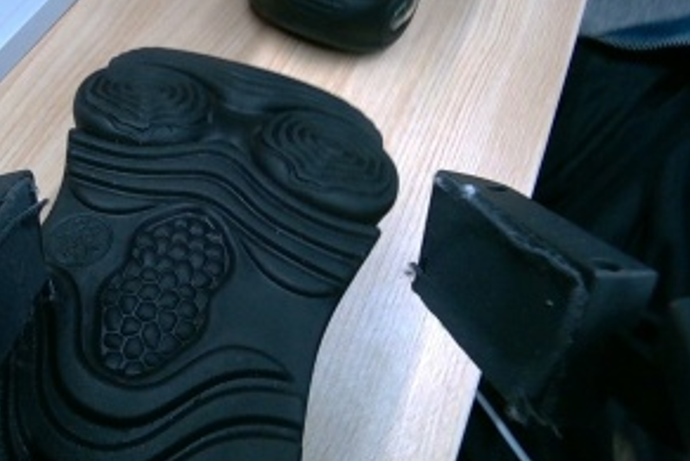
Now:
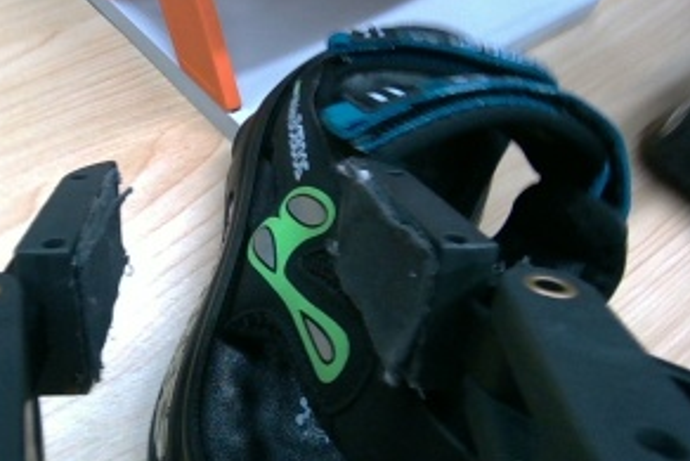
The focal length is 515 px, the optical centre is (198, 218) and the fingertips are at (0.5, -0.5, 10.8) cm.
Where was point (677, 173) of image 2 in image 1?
[271, 19]
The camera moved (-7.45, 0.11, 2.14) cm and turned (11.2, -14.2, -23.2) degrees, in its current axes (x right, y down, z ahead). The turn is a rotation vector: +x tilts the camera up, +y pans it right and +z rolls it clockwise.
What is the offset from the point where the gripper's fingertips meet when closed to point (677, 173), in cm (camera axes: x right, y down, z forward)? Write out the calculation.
Same point in image 1: (271, 19)
Lens distortion: small
Corrected for the turn = (271, 19) rotated by (-11.2, 14.2, 23.2) degrees = (456, 186)
Shift in x = 456 - 677 = -221 px
Pixels from centre = 456 - 198 = 258 px
Depth = (focal length × move right - pixels from centre × move ahead) / shift = (515 × (-7.45) - 258 × 2.14) / (-221) = (-3836.75 - 552.12) / (-221) = -4388.87 / (-221) = 19.9 cm
Right of the camera ≈ 18.7 cm
Down from the camera ≈ -1.7 cm
Offset = (right, down, depth) - fingertips = (18.7, -1.7, 19.9) - (0.5, -0.5, 10.8) = (18.2, -1.2, 9.1) cm
Between the fingers? no
